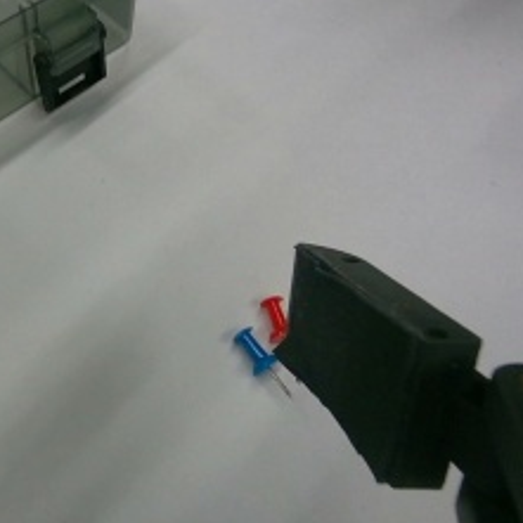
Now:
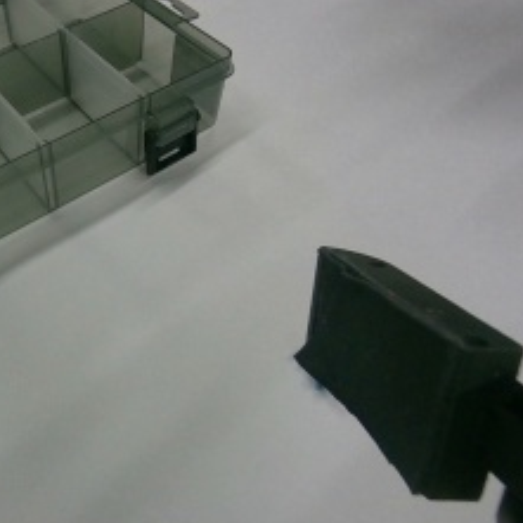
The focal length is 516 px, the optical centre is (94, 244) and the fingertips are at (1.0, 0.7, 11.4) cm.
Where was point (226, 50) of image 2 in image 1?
out of view
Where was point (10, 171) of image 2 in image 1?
out of view
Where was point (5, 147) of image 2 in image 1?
out of view
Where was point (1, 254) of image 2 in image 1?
out of view
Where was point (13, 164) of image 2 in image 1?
out of view
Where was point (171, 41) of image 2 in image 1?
out of view
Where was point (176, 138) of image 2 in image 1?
[77, 62]
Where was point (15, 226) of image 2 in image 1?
out of view
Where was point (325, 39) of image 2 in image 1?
out of view
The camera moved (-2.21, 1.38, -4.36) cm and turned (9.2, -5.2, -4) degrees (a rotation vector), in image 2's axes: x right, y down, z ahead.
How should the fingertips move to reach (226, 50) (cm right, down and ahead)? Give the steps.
In image 1: out of view, so can't triangulate
Estimated depth ≈ 22.7 cm
Right of the camera = (x - centre x) * depth / focal length = (226 - 94) * 22.7 / 516 = 5.8 cm
Down from the camera = (y - centre y) * depth / focal length = (50 - 244) * 22.7 / 516 = -8.5 cm
From the fingertips = (right, down, depth) - fingertips = (5.8, -8.5, 22.7) - (1.0, 0.7, 11.4) = (4.8, -9.2, 11.3) cm
Between the fingers? no
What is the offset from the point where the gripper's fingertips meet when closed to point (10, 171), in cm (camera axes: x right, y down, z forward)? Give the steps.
In image 1: out of view, so can't triangulate
Estimated depth ≈ 19.2 cm
Right of the camera = (x - centre x) * depth / focal length = (10 - 94) * 19.2 / 516 = -3.1 cm
Down from the camera = (y - centre y) * depth / focal length = (171 - 244) * 19.2 / 516 = -2.7 cm
From the fingertips = (right, down, depth) - fingertips = (-3.1, -2.7, 19.2) - (1.0, 0.7, 11.4) = (-4.1, -3.4, 7.8) cm
Between the fingers? no
